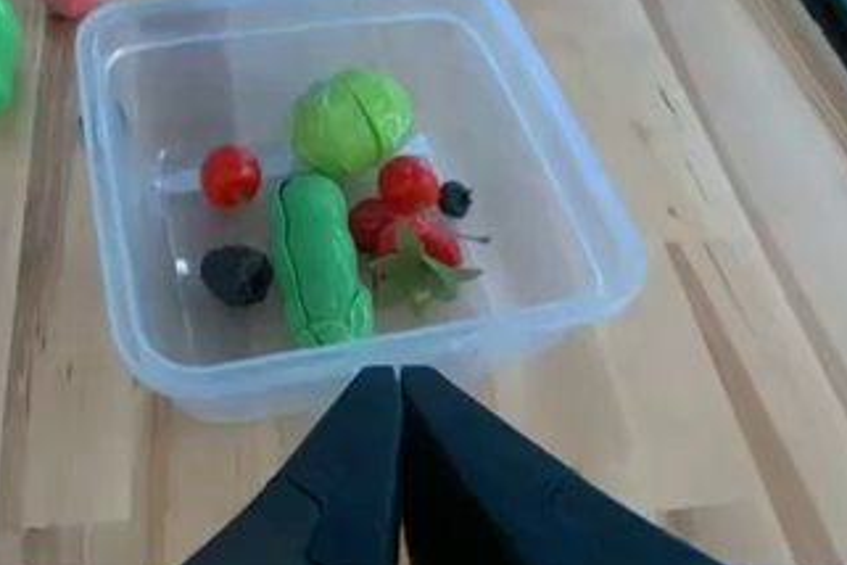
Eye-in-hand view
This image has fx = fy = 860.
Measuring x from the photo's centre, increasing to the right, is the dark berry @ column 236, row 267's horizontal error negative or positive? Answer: negative
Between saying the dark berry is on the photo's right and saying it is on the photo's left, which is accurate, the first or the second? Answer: the second
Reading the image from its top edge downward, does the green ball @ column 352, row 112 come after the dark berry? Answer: no
